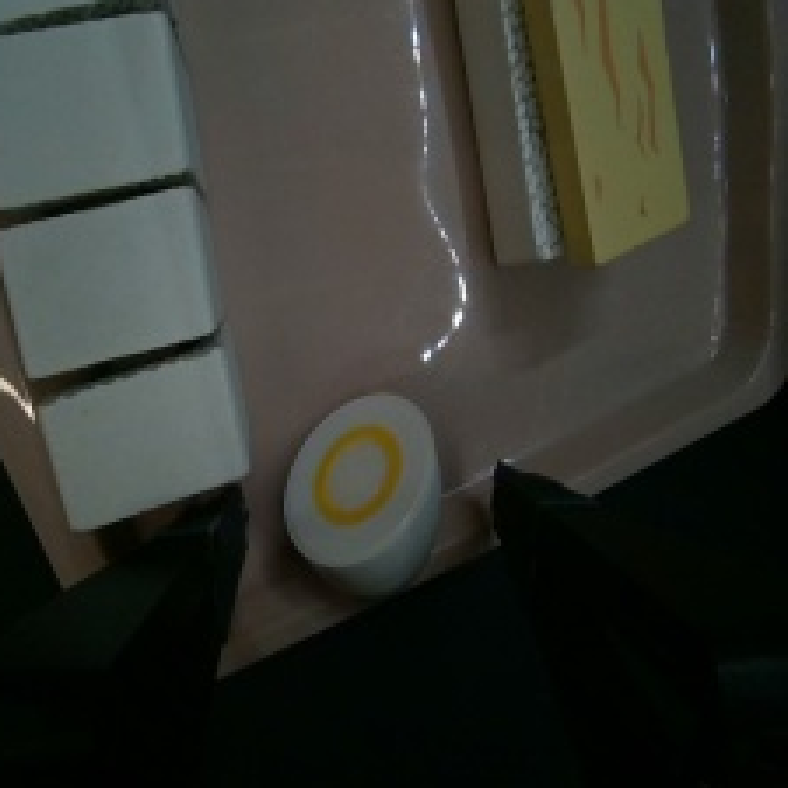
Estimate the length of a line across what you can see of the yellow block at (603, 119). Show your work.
Real size ≈ 2.8 cm
Edge pixels: (548, 129), (673, 108)
Size in the image = √((673 − 548)² + (129 − 108)²) = 127 px
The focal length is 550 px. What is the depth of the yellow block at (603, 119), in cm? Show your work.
Distance = focal length × real size ÷ size in the image = 550 × 2.8 ÷ 127 = 12.1 cm
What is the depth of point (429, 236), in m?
0.14
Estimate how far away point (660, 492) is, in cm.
16.1
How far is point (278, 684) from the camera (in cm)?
14.7
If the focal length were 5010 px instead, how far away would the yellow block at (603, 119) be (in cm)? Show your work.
Distance = focal length × real size ÷ size in the image = 5010 × 2.8 ÷ 127 = 110.5 cm
